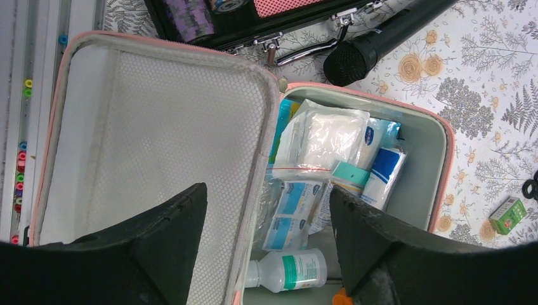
real length of the small green box in m? Reply in plain English.
At full length, the small green box measures close to 0.066 metres.
I'm trying to tell which is farther from the camera, the small green box or the gauze bag. Reply in plain English.
Of the two, the small green box and the gauze bag, the farther is the small green box.
i need the depth for the green label
(Unit: m) Reply in plain English.
The distance from the camera to the green label is 0.308 metres.
What is the distance between the small green box @ [507, 215] and the gauze bag @ [323, 136], measured point to point in m? Reply in plain English.
A string stretched from the small green box to the gauze bag would measure 0.393 metres.
